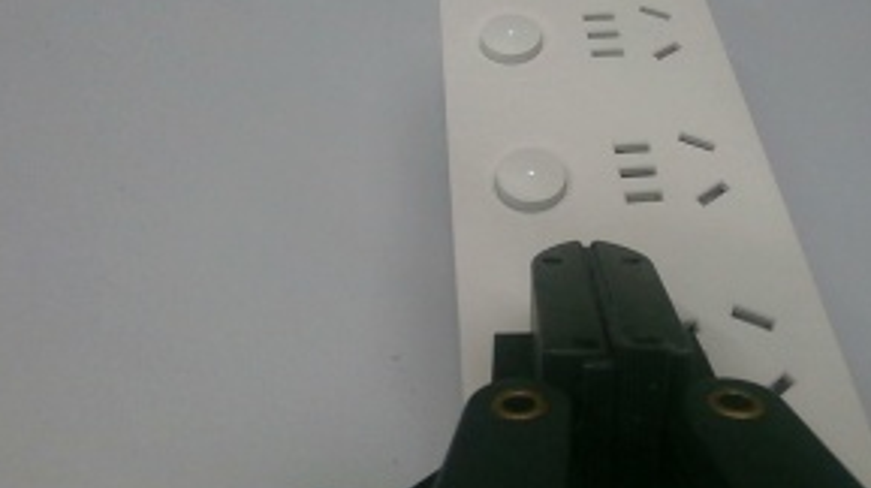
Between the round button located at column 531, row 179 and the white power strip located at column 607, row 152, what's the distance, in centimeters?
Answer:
1.8
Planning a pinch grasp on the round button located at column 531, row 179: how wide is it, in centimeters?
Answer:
1.4
